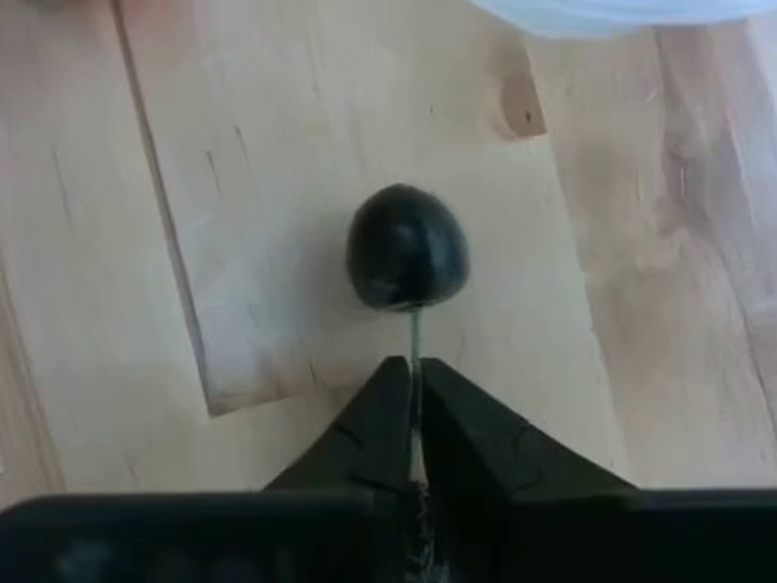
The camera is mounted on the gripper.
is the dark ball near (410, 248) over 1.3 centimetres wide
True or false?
true
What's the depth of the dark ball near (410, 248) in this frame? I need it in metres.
about 0.10 metres
